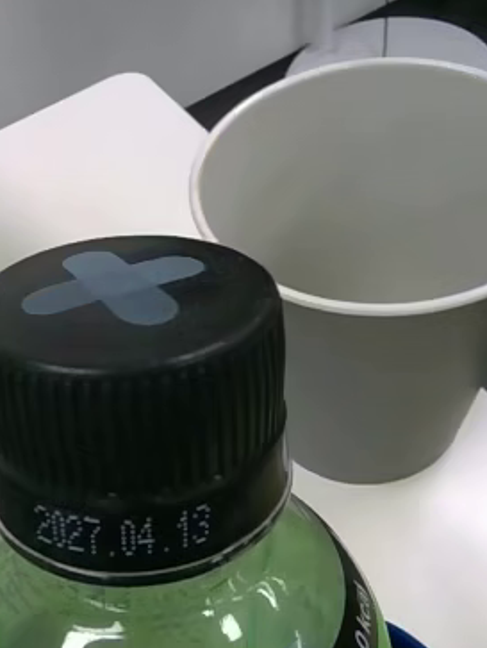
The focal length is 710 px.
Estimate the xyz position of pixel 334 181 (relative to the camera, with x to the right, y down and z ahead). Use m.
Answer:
(0.064, -0.101, 0.522)

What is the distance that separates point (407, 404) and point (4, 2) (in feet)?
5.193

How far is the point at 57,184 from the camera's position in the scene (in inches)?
31.42

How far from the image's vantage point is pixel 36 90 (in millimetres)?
1823

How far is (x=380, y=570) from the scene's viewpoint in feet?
1.601

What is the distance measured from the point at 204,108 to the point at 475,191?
181.6 cm

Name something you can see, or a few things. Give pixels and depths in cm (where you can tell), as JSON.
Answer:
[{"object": "black cap", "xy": [131, 350]}, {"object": "gray bin", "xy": [407, 331], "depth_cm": 35.2}]

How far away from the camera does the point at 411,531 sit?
50.4 centimetres

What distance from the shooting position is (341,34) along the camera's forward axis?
89.00 inches

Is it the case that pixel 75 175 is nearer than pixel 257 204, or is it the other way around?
pixel 257 204

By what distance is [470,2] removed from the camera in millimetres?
2341

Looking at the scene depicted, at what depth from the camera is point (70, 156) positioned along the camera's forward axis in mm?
827

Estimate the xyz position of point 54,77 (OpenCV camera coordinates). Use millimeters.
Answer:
(-490, -635, 1831)

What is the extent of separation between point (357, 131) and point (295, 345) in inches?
7.11

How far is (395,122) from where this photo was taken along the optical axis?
48.9cm

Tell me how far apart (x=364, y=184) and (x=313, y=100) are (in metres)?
0.080

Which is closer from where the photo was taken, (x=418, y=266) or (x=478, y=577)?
(x=478, y=577)

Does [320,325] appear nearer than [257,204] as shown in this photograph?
Yes
